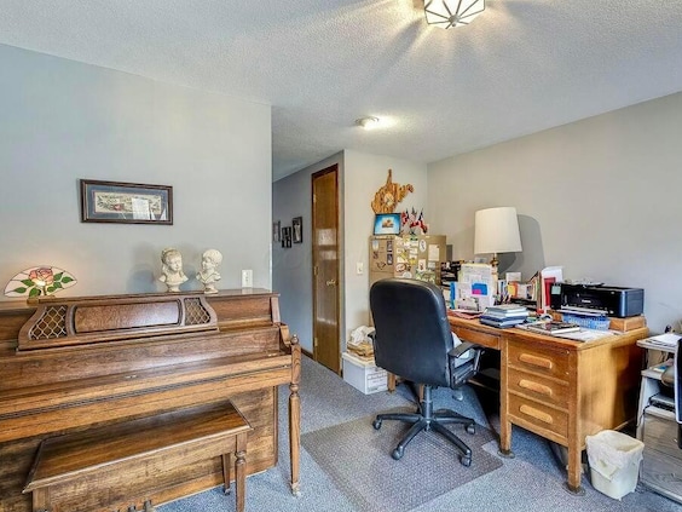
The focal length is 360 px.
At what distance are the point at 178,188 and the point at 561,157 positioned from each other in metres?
2.73

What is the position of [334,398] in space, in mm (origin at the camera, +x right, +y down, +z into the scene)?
(-56, 1204, 3021)

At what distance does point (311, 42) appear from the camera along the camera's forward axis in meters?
1.65

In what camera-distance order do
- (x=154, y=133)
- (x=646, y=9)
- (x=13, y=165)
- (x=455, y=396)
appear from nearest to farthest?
(x=646, y=9), (x=13, y=165), (x=154, y=133), (x=455, y=396)

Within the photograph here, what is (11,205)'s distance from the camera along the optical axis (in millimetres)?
1706

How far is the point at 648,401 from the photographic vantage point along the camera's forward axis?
1961 mm

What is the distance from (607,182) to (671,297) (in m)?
0.83

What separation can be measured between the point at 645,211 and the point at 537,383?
1.34 meters

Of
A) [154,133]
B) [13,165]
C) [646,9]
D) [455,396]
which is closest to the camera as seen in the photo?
[646,9]

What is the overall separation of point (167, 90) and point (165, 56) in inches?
12.0

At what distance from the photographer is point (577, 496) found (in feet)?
5.95

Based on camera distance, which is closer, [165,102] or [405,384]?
[165,102]

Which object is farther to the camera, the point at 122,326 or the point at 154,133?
the point at 154,133

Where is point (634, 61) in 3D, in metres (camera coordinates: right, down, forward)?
(1.47, -0.97, 1.81)

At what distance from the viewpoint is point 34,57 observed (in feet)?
5.70

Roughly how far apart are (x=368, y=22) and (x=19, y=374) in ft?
6.52

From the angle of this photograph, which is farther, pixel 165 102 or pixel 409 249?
pixel 409 249

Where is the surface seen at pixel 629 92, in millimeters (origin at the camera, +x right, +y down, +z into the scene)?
(1727, -977, 2161)

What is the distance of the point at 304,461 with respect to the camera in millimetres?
2120

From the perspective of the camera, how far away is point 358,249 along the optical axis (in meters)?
3.53

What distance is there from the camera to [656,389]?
1987 millimetres

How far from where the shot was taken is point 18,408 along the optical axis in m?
1.27

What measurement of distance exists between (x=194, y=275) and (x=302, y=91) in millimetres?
1276
